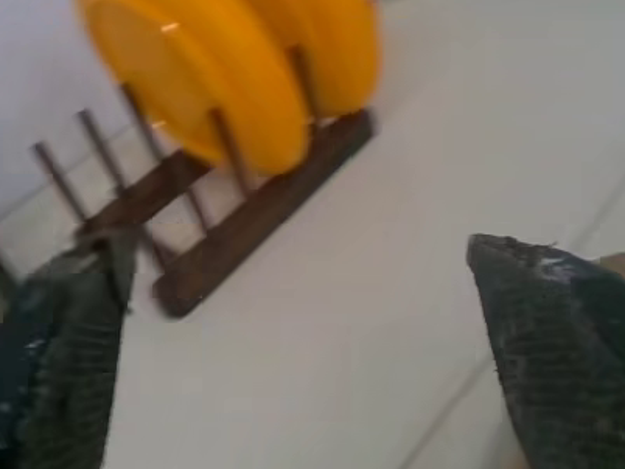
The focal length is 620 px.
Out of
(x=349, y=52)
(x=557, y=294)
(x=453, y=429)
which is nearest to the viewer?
(x=557, y=294)

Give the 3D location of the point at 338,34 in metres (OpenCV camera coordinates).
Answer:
(0.014, -0.114, 0.347)

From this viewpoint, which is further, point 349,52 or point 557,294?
point 349,52

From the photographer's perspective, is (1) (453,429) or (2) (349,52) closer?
(1) (453,429)

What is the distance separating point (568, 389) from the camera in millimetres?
76

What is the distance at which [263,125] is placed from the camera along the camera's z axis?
0.333 meters

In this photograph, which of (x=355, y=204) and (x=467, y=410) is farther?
(x=355, y=204)

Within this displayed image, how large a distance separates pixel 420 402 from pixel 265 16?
226 mm

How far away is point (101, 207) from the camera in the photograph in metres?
0.450

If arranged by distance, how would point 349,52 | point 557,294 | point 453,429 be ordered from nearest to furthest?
point 557,294, point 453,429, point 349,52

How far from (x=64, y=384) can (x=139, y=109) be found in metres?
0.366

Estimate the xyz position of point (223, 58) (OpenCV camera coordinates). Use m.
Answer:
(-0.045, -0.088, 0.299)

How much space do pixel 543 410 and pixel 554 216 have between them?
27.9 centimetres

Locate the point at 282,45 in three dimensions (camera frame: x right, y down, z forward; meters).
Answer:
(-0.018, -0.113, 0.363)

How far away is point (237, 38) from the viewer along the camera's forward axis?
29.2cm

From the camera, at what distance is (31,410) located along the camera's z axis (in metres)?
0.060

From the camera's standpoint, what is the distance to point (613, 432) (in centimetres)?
6.9

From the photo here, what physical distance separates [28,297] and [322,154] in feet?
1.105

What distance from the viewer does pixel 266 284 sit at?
0.359 metres

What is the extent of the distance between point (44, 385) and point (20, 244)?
438 millimetres

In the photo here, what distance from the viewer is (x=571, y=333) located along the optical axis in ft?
0.248

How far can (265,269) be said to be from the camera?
14.50 inches

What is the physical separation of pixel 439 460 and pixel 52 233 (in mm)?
328
